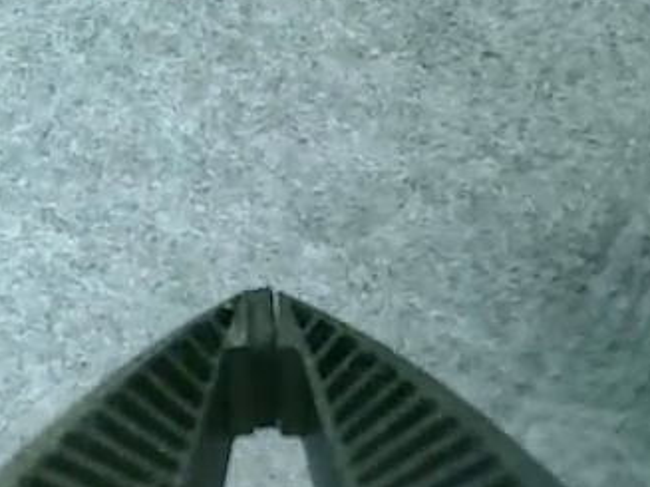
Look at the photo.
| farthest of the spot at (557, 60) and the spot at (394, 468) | the spot at (557, 60) |
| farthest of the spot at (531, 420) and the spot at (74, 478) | the spot at (531, 420) |
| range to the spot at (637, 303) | 220 mm |
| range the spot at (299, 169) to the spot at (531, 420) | 84 mm |
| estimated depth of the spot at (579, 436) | 219 mm |
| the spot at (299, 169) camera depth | 232 mm |
